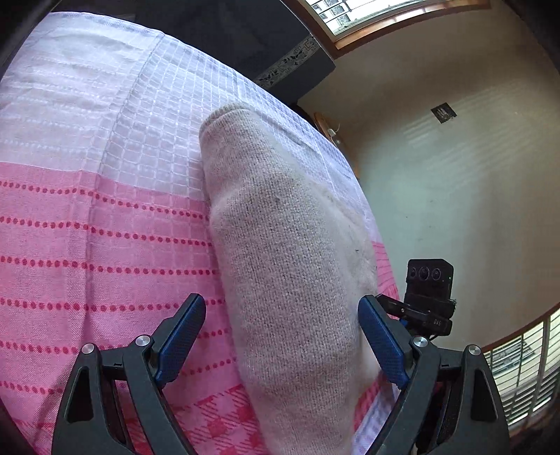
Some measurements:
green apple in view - False
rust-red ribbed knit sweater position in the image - No rust-red ribbed knit sweater in this image
Distance (pixel (188, 222), the plain wall @ (455, 174)) - 69.3in
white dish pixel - No white dish in this image
